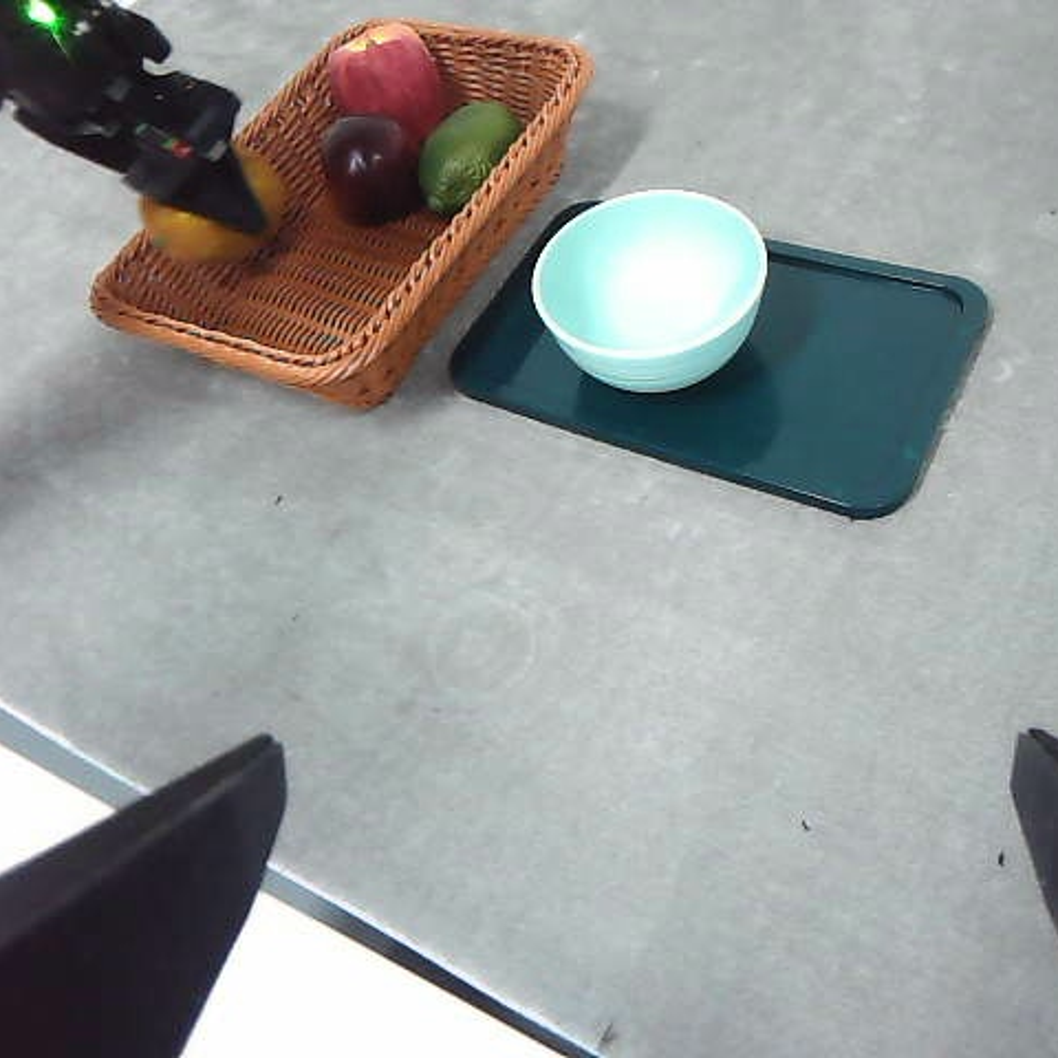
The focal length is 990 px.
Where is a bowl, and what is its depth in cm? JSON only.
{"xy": [649, 287], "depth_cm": 54.7}
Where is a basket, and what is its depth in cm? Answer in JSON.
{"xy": [344, 287], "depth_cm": 60.7}
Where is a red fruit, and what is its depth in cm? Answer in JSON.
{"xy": [386, 71], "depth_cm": 61.5}
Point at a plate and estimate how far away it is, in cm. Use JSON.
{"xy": [849, 375], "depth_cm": 51.9}
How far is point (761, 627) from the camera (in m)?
0.449
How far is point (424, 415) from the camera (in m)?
0.552
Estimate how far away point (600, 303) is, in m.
0.535
